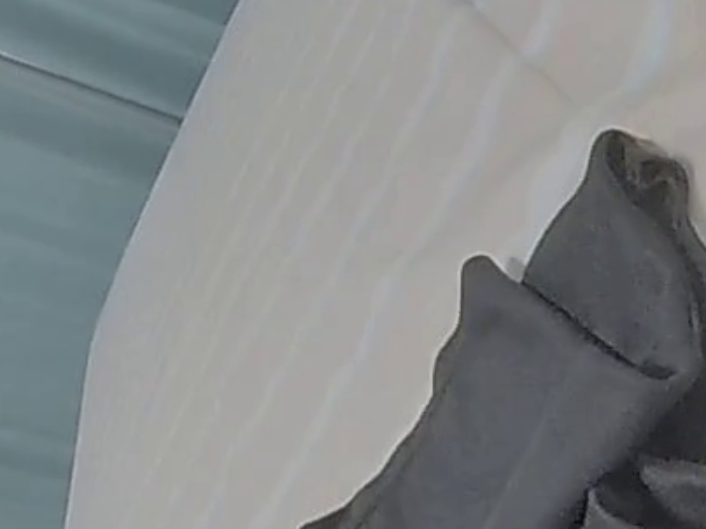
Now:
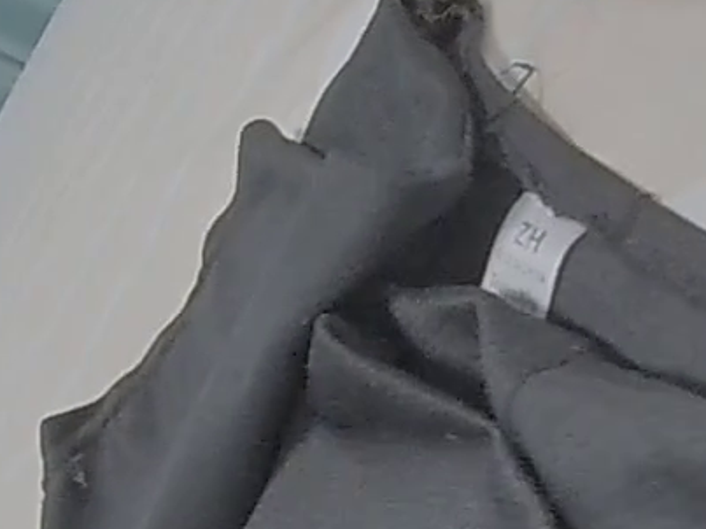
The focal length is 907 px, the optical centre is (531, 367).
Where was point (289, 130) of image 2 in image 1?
[508, 267]
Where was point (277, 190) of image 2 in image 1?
[506, 330]
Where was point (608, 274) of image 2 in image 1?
out of view
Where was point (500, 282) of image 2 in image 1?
out of view
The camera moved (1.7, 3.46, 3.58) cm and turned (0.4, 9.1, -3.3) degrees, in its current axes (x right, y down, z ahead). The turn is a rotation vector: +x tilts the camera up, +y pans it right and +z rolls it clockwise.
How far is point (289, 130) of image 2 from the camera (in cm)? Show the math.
In image 1: (508, 267)
Lens distortion: too large to triangulate
Depth by eye ≈ 25.5 cm
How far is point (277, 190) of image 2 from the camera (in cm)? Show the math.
In image 1: (506, 330)
Lens distortion: too large to triangulate
Depth by eye ≈ 24.0 cm
